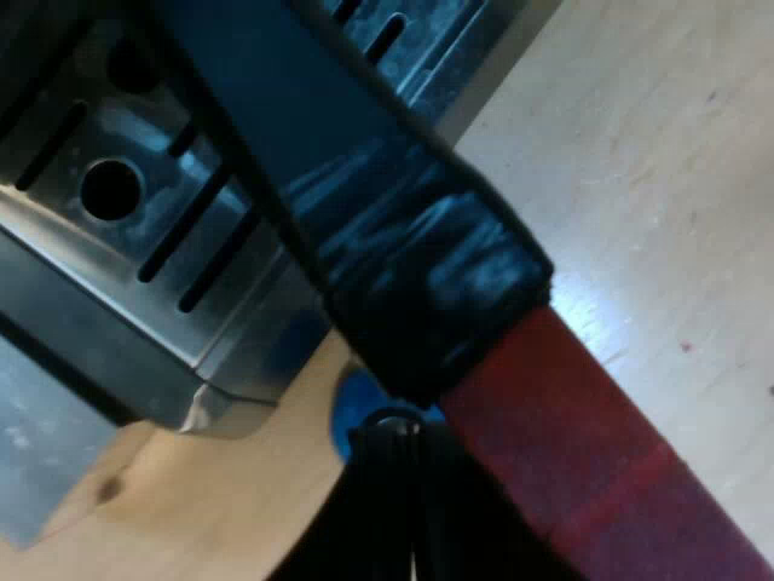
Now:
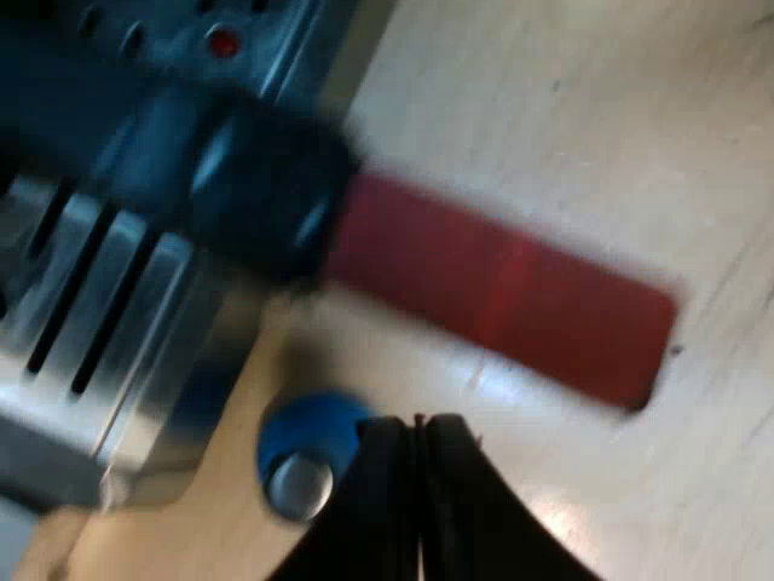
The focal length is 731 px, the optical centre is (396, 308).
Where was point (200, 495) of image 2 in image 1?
[268, 437]
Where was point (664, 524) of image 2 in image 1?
hidden
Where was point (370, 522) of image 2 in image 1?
on the gripper
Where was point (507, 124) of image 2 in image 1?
[654, 125]
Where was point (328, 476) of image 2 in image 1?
hidden
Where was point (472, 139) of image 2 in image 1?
[614, 134]
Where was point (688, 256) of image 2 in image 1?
out of view
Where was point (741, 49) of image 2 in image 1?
out of view
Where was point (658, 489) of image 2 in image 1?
hidden
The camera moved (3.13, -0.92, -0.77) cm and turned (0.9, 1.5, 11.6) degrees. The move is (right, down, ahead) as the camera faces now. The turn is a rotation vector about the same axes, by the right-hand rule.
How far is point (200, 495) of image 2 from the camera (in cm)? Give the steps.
Same point in image 1: (268, 437)
Lens distortion: small
Without the rotation = (268, 437) rotated by (-0.9, -1.5, -11.6) degrees = (278, 475)
Shift in x = 278 - 200 = 78 px
Pixels from centre = 278 - 396 = -118 px
Depth = (focal length × move right - pixels from centre × move ahead) / shift = (731 × 3.13 - (-118) × (-0.77)) / 78 = (2288.03 - 90.86) / 78 = 2197.17 / 78 = 28.2 cm
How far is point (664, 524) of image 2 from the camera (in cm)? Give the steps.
Same point in image 1: hidden, so can't triangulate
Depth by eye ≈ 28.5 cm
